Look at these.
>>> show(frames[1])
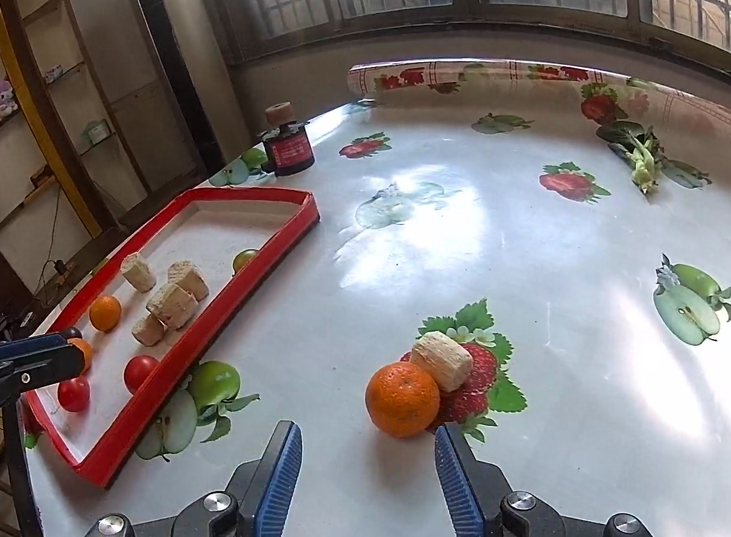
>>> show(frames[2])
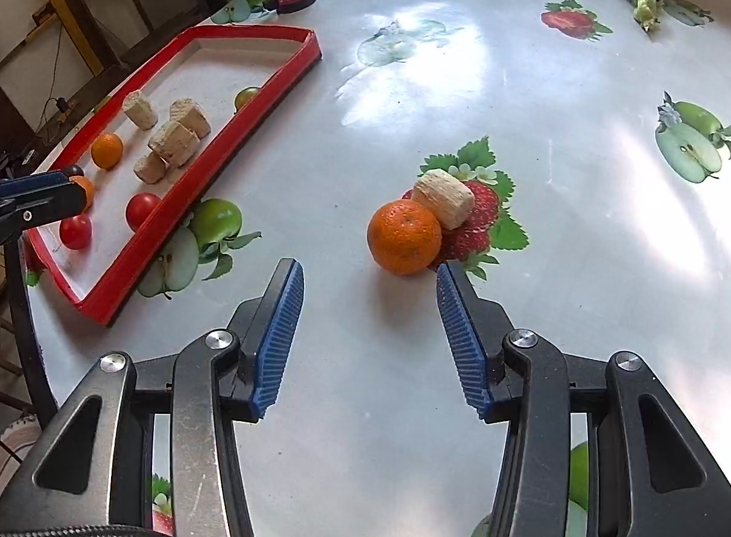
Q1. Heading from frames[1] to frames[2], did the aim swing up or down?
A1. down

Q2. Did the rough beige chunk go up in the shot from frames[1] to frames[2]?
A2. yes

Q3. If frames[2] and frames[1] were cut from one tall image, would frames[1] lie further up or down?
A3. up

